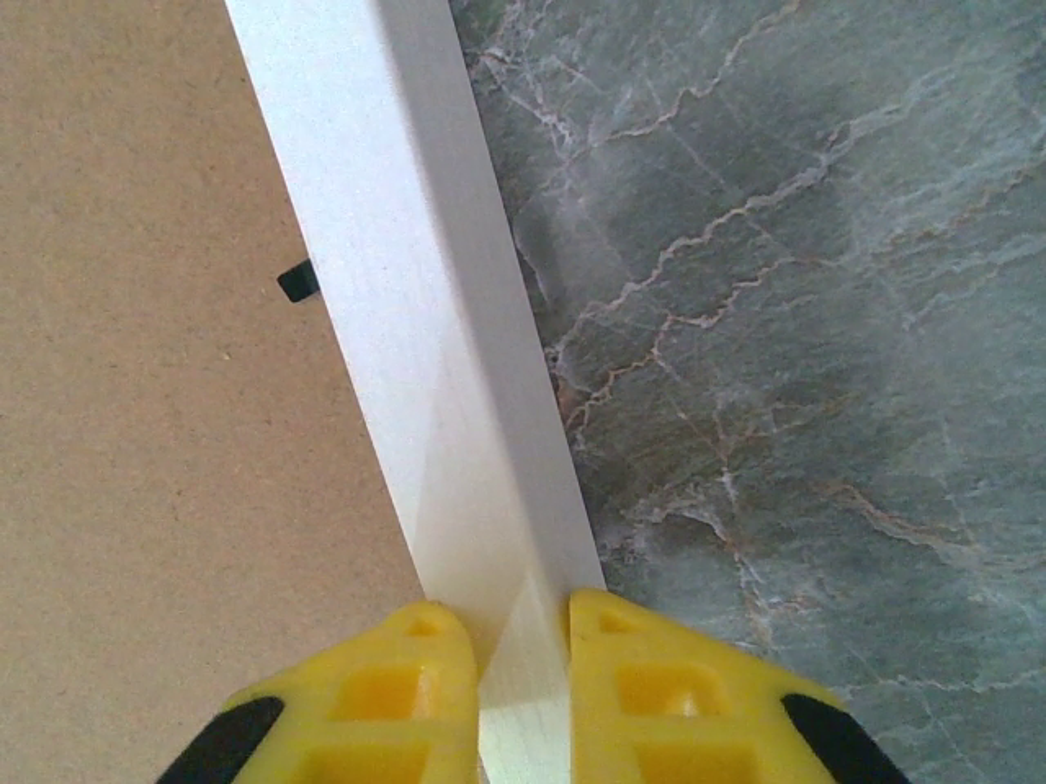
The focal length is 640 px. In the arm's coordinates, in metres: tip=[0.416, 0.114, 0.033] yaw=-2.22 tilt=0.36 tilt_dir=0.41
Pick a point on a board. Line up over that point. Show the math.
Board: at (147, 327)
Where the gripper would land: (532, 626)
Offset right in the image: about -0.082 m
Offset up in the image: about 0.037 m
Image right, in the arm's axes = (cos(yaw), sin(yaw)) = (cos(-2.22), sin(-2.22)) = (-0.605, -0.797)
Image up, in the arm's axes = (-sin(yaw), cos(yaw)) = (0.797, -0.605)
Move = offset right * image right + offset up * image up = -0.082 * (-0.605, -0.797) + 0.037 * (0.797, -0.605) = (0.079, 0.043) m
Goal = tip + move = (0.416, 0.114) + (0.079, 0.043) = (0.495, 0.157) m
Distance to move = sqrt(0.079^2 + 0.043^2) = 0.090 m
Lined up already (within 0.02 m)? 0.090 >= 0.02, so no
